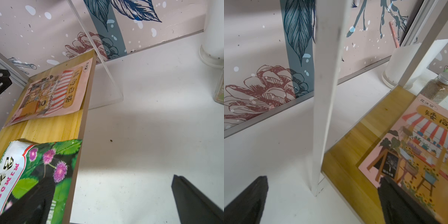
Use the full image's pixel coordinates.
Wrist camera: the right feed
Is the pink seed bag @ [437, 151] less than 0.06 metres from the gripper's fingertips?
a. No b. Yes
a. No
